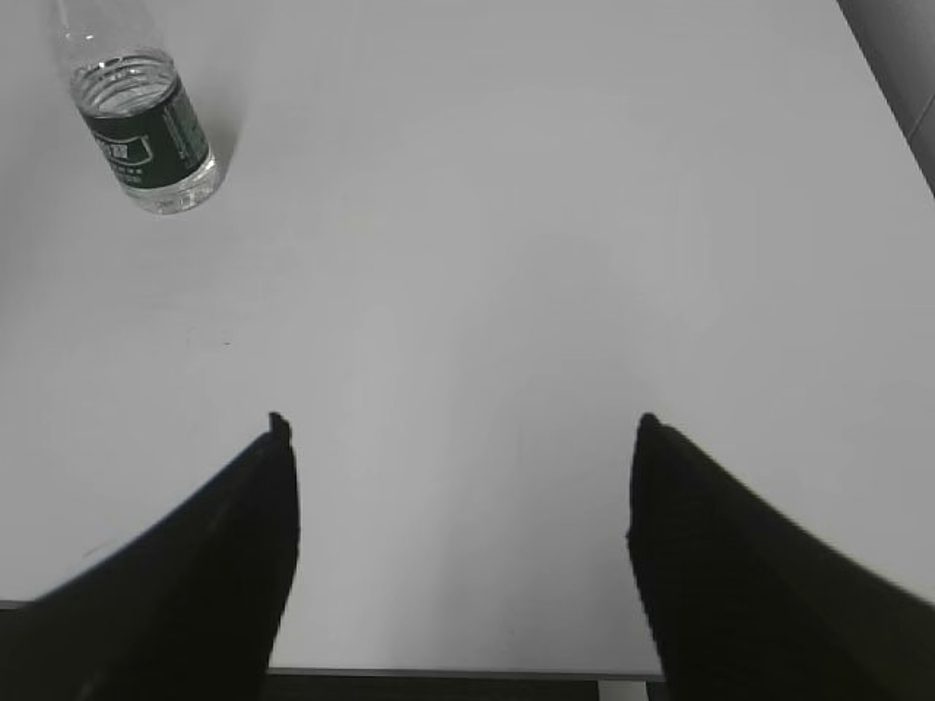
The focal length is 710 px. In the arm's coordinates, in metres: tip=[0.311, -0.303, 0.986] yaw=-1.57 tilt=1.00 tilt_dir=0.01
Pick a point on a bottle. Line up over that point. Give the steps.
Bottle: at (119, 72)
Going straight down, the gripper lands at: (465, 662)
Gap right in the picture ≈ -0.178 m
Gap up in the picture ≈ 0.280 m
Picture right, in the arm's axes = (cos(yaw), sin(yaw)) = (cos(-1.57), sin(-1.57)) = (0.001, -1.000)
Picture up, in the arm's axes = (-sin(yaw), cos(yaw)) = (1.000, 0.001)
Move = gap right · picture right + gap up · picture up = -0.178 · (0.001, -1.000) + 0.280 · (1.000, 0.001) = (0.280, 0.178) m
Target = tip + move = (0.311, -0.303) + (0.280, 0.178) = (0.591, -0.125) m
Distance to move = √(0.280² + 0.178²) = 0.332 m
Lined up before the move (within 0.02 m)? 0.332 ≥ 0.02, so no
